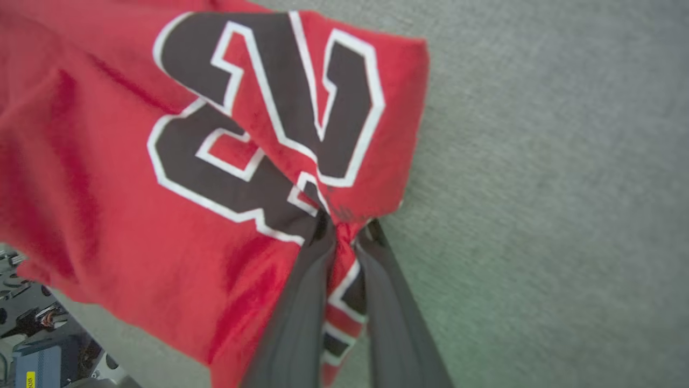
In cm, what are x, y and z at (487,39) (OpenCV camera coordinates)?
(6.2, -6.4, 11.0)

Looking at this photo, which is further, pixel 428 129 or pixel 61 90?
pixel 61 90

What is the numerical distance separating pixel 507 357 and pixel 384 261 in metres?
0.074

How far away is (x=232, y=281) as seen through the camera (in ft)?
0.383

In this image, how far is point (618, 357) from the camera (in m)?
0.094

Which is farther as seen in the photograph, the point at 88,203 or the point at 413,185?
the point at 88,203

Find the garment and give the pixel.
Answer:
(258, 134)

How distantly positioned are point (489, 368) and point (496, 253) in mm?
45

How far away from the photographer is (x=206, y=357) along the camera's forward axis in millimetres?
120

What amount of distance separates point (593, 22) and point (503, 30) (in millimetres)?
40

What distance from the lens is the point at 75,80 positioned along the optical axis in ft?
0.441

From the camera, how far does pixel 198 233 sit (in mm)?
118

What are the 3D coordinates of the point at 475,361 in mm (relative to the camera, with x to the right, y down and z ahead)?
(52, 67, 101)

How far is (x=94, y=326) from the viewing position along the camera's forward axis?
0.476 ft

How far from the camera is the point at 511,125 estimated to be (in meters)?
0.105

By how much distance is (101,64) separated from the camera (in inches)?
4.95

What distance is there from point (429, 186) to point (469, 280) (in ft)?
0.131

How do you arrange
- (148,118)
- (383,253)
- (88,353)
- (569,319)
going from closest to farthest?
(383,253), (569,319), (148,118), (88,353)
